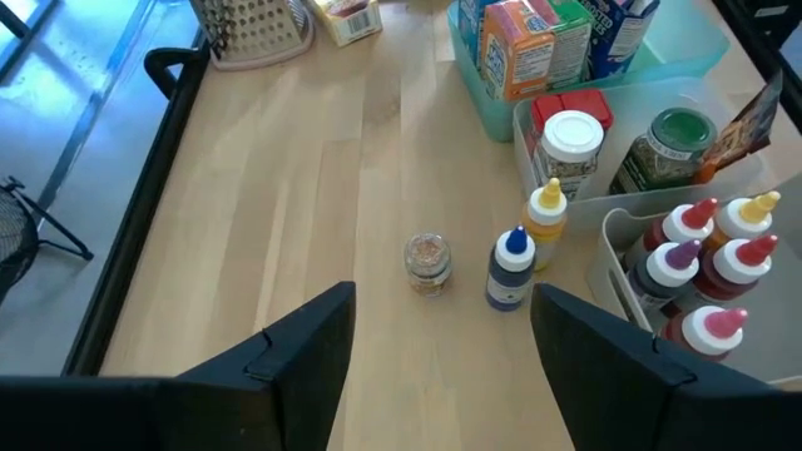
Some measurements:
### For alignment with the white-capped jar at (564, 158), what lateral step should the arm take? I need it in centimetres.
Right by 11.4 centimetres.

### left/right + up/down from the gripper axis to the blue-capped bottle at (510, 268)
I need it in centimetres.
Right by 6.5 centimetres, down by 7.0 centimetres.

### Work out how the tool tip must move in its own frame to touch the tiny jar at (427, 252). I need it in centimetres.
Right by 0.8 centimetres, down by 7.8 centimetres, forward by 21.5 centimetres.

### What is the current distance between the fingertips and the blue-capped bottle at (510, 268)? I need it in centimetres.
19.3 centimetres.

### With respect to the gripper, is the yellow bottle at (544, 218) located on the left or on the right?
Right.

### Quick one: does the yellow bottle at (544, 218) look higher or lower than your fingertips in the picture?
Higher.

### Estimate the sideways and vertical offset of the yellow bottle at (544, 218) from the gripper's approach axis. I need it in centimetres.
Right by 9.4 centimetres, down by 4.0 centimetres.

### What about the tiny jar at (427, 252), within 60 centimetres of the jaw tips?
Yes.

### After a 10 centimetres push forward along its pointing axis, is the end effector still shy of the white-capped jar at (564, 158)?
Yes.

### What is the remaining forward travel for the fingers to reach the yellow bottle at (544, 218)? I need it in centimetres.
19.2 centimetres.

